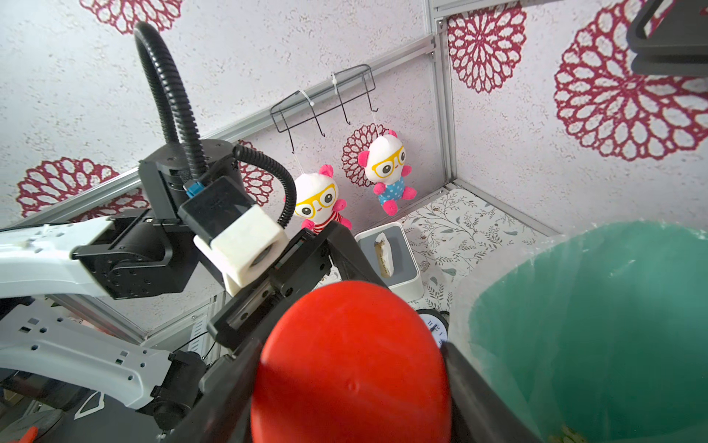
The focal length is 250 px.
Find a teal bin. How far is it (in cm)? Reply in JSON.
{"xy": [586, 345], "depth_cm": 26.3}
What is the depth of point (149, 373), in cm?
36.2
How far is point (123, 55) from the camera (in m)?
0.445
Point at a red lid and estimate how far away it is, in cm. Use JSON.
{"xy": [352, 377], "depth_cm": 7.3}
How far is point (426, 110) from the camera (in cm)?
69.5
